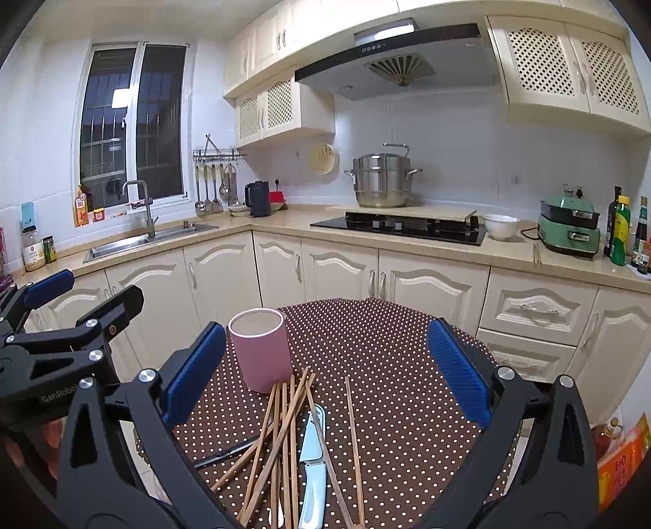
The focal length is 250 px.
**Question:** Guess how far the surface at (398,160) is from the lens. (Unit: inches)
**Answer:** 40.8in

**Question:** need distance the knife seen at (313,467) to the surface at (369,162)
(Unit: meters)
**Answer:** 1.075m

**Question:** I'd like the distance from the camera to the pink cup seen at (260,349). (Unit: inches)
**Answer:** 12.3in

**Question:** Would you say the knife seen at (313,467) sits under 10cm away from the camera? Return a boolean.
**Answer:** false

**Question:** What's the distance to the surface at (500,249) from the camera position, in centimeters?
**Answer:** 71.3cm

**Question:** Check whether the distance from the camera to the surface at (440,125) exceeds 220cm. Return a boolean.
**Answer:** false

